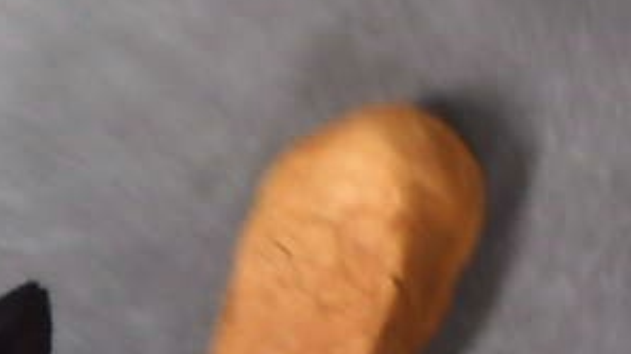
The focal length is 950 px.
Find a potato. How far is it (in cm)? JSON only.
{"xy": [358, 234], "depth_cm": 23.1}
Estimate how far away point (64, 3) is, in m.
0.323
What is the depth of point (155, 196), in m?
0.299
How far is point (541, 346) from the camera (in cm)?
25.2
